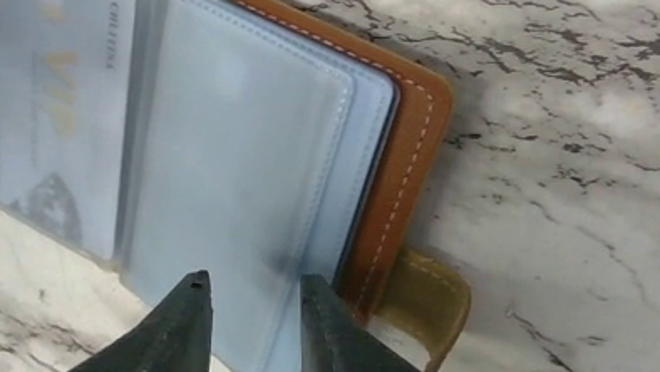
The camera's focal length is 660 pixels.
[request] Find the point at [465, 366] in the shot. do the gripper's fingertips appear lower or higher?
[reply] In the shot, the gripper's fingertips appear higher than the point at [465, 366].
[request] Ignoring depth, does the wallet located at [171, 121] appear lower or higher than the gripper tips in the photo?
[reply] In the photo, the wallet located at [171, 121] appears higher than the gripper tips.
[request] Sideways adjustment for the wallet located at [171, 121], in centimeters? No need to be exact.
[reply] Roughly 2 centimeters left for the wallet located at [171, 121].
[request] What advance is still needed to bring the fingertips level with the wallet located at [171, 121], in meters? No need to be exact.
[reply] Around 0.04 meters forward.
